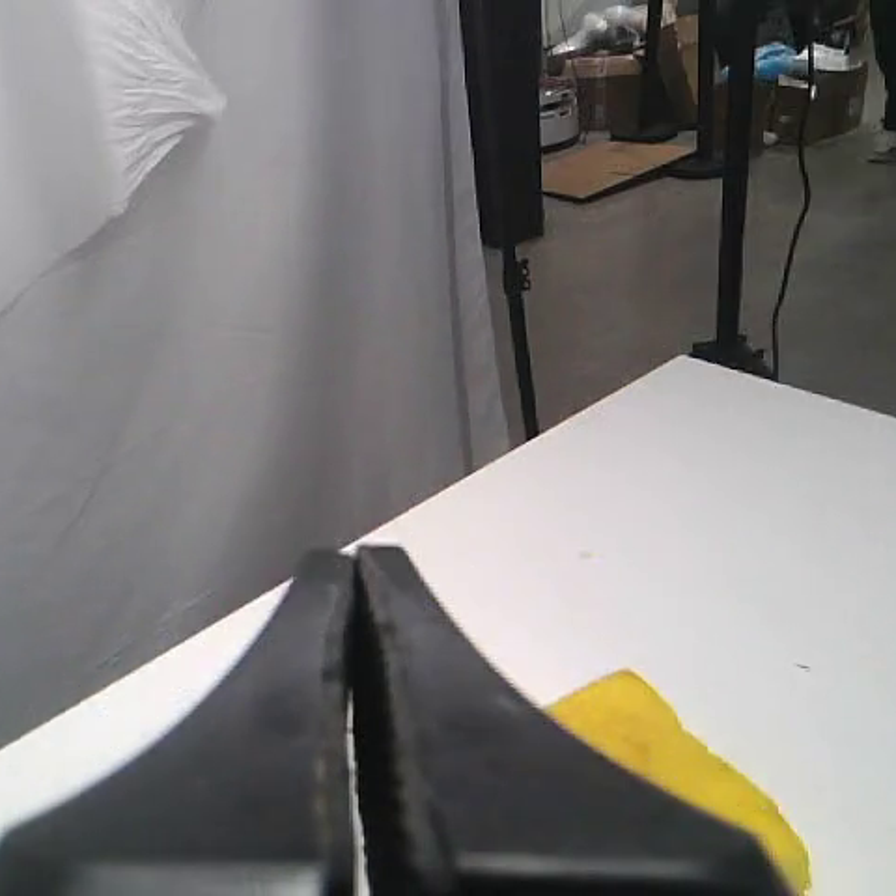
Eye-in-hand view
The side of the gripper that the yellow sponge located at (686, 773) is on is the right.
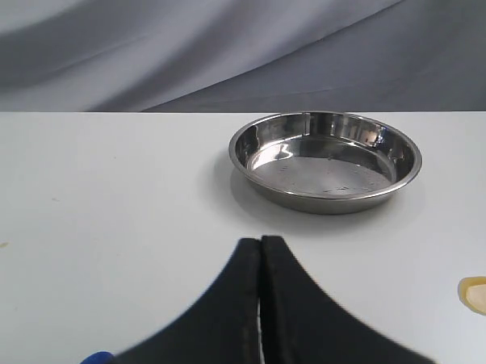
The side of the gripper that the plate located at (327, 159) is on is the right.
